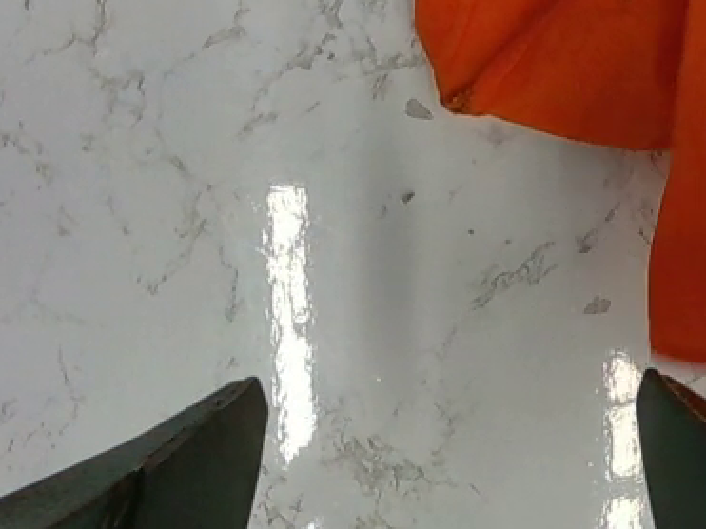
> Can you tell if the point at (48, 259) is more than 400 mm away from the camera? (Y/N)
N
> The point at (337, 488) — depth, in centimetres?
Close to 30.5 cm.
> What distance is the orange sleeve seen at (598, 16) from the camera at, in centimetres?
26.8 cm or so.
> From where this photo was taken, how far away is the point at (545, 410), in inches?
Close to 11.6 in.
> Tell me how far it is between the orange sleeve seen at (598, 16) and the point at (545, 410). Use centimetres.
Around 15.3 cm, point to point.
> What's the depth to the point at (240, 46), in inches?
11.5 in from the camera.
